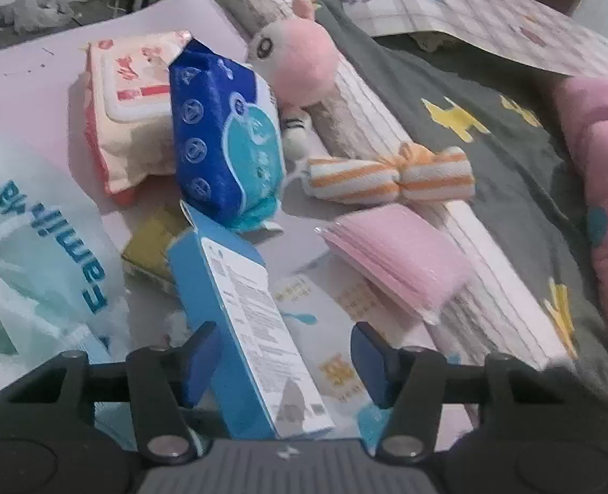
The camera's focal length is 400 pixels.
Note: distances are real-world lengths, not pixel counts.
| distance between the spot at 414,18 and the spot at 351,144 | 28.1 cm. |
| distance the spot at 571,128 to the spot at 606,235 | 18.5 cm. |
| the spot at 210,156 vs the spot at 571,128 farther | The spot at 571,128. |
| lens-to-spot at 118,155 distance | 26.8 cm. |
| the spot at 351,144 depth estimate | 34.3 cm. |
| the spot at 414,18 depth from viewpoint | 47.4 cm. |
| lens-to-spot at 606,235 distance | 35.6 cm. |
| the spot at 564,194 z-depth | 41.3 cm. |
